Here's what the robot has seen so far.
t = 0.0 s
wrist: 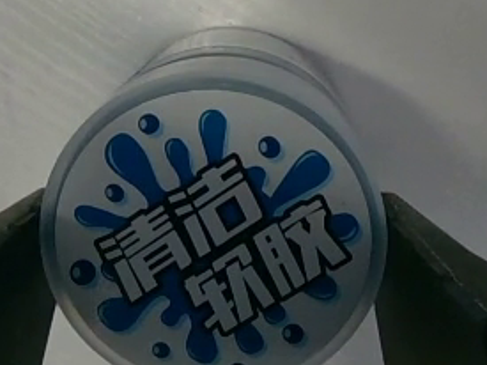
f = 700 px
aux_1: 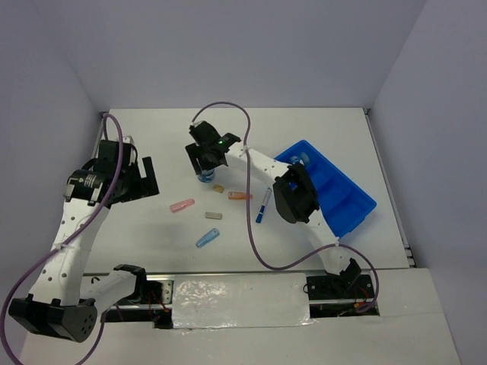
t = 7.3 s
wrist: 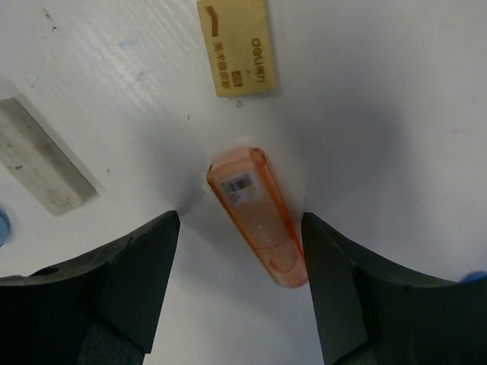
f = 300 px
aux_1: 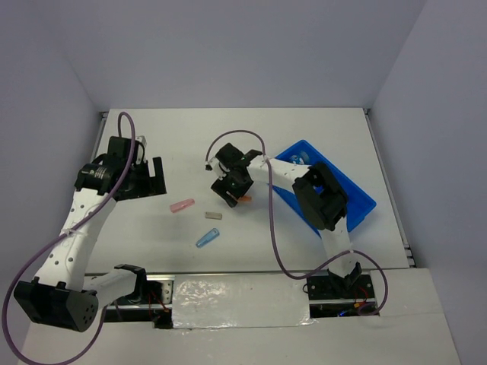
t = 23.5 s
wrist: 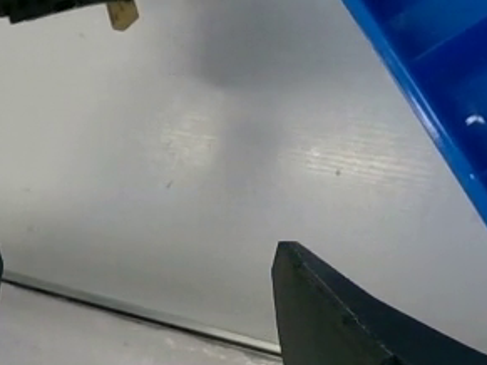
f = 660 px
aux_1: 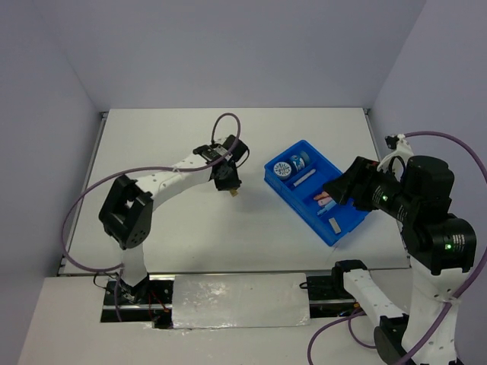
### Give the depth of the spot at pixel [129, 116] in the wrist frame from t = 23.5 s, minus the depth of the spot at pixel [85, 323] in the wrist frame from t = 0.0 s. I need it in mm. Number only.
455

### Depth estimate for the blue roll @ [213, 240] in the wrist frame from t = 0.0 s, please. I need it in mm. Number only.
126

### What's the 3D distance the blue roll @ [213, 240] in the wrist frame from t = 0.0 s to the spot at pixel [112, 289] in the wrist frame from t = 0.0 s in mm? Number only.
21

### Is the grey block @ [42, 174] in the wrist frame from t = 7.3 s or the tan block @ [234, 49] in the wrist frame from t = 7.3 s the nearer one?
tan block

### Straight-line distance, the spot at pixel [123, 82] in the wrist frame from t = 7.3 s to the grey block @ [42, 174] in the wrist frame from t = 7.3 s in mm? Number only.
58

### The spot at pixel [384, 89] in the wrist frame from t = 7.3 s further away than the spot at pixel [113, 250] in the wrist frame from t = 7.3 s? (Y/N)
Y.

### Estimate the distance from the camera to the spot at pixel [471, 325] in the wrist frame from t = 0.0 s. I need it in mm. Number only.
82

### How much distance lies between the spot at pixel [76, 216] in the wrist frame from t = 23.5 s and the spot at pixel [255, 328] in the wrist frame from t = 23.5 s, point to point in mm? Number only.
201

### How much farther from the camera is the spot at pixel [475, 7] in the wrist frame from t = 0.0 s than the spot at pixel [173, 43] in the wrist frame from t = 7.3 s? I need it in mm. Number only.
66

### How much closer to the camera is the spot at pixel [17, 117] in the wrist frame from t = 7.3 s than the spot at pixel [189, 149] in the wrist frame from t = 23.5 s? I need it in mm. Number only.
435

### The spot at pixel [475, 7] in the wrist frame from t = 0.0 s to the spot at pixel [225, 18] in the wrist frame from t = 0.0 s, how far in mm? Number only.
66

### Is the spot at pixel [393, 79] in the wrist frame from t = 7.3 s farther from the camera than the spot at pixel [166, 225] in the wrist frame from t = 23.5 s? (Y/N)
N.

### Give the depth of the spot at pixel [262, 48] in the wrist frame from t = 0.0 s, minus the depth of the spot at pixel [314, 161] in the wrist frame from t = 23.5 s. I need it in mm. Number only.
-359

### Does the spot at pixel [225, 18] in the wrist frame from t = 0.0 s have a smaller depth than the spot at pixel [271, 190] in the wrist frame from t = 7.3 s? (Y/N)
N.

